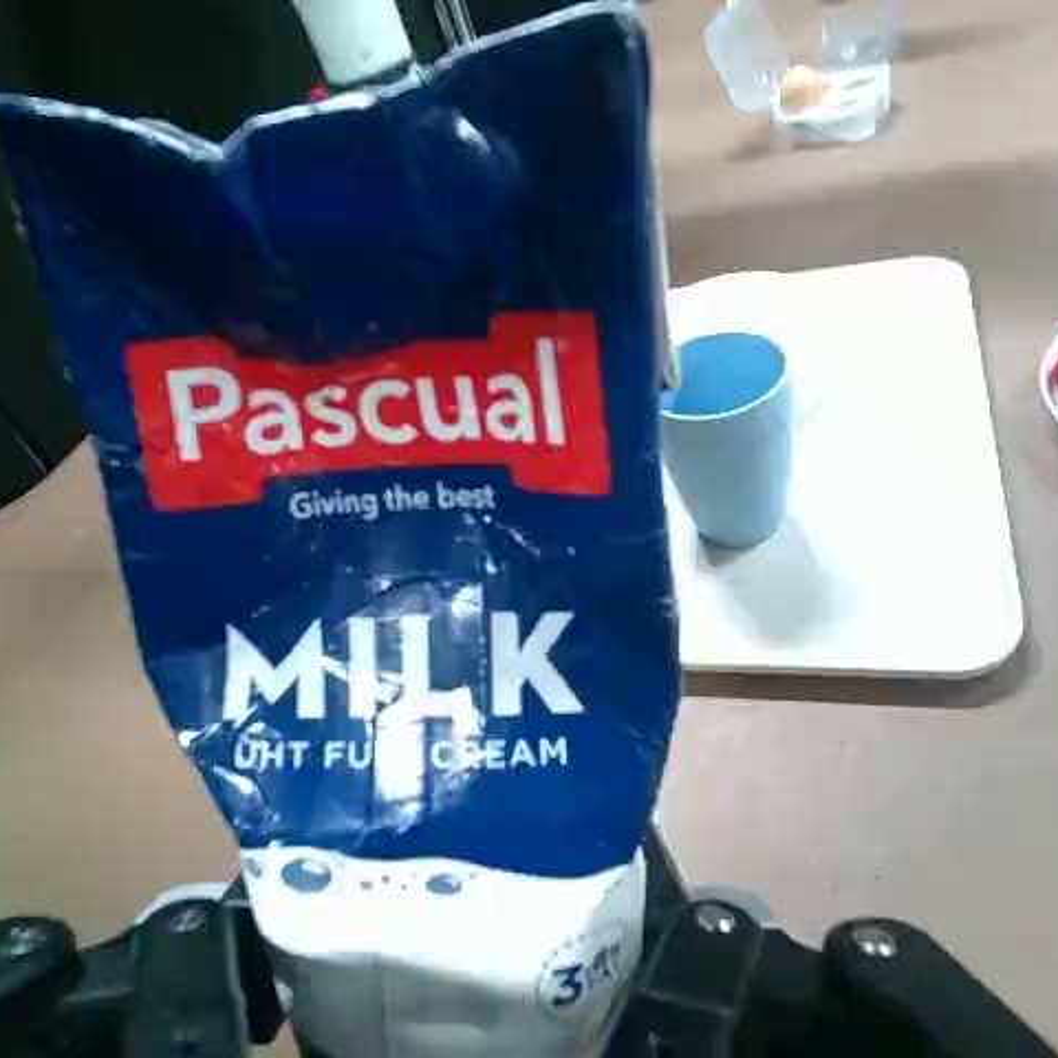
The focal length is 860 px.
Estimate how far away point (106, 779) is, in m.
0.518
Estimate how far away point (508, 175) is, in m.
0.084
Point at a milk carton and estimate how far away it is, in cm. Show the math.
Pixel: (400, 510)
Edges: (118, 554), (665, 511)
Span in pixels = sqrt((665 - 118)**2 + (554 - 511)**2) = 549 px
Real span ~ 6.5 cm
Distance = focal length * real span / span in pixels = 860 * 6.5 / 549 = 10.2 cm
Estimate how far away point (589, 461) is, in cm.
9.5
